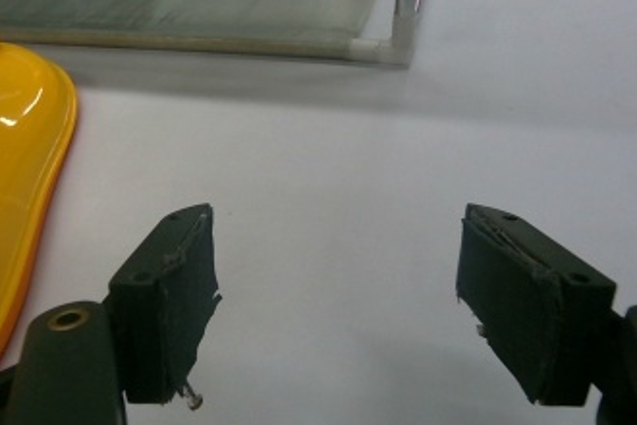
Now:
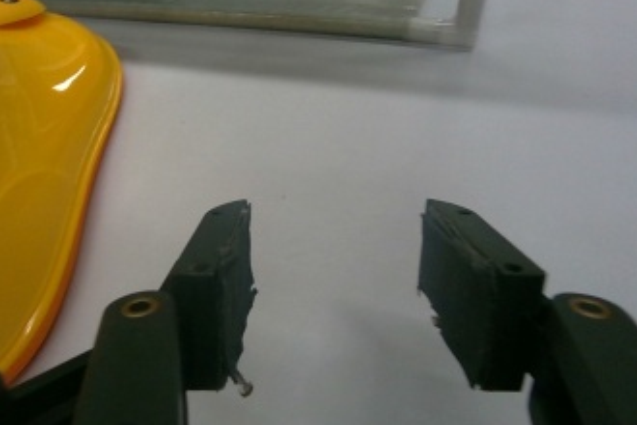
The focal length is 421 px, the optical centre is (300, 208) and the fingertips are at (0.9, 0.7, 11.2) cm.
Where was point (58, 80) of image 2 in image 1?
[12, 108]
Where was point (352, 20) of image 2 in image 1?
[297, 42]
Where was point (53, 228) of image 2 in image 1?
[5, 252]
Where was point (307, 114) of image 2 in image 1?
[256, 133]
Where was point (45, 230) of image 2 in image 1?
out of view
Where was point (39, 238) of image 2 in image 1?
out of view
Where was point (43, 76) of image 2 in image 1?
out of view
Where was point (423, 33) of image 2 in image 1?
[363, 53]
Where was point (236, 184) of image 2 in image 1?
[191, 200]
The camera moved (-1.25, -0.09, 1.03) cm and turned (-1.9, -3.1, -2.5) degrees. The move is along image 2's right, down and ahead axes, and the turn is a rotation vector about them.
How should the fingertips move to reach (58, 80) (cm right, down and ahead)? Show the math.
Match in image 1: (12, 108)
Lens distortion: small, but the point shifts too little to triangulate reliably
Estimated depth ≈ 19.8 cm
Right of the camera = (x − centre x) × depth ÷ focal length = (58 − 300) × 19.8 ÷ 421 = -11.4 cm
Down from the camera = (y − centre y) × depth ÷ focal length = (80 − 208) × 19.8 ÷ 421 = -6.0 cm
From the fingertips = (right, down, depth) − fingertips = (-11.4, -6.0, 19.8) − (0.9, 0.7, 11.2) = (-12.3, -6.7, 8.6) cm
Between the fingers? no
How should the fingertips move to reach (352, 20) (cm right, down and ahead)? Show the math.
Match in image 1: (297, 42)
Lens distortion: small
Without the rotation = (297, 42) rotated by (1.9, 3.1, 2.5) degrees = (328, 26)
Parallax in x = 328 − 352 = -24 px
Pixels from centre = 328 − 300 = 28 px
Depth = (focal length × move right − pixels from centre × move ahead) ÷ parallax = (421 × (-1.25) − 28 × 1.03) ÷ (-24) = (-526.25 − 28.84) ÷ (-24) = -555.09 ÷ (-24) = 23.1 cm
Right of the camera = (x − centre x) × depth ÷ focal length = (352 − 300) × 23.1 ÷ 421 = 2.9 cm
Down from the camera = (y − centre y) × depth ÷ focal length = (20 − 208) × 23.1 ÷ 421 = -10.3 cm
From the fingertips = (right, down, depth) − fingertips = (2.9, -10.3, 23.1) − (0.9, 0.7, 11.2) = (2.0, -11.0, 11.9) cm
Between the fingers? no
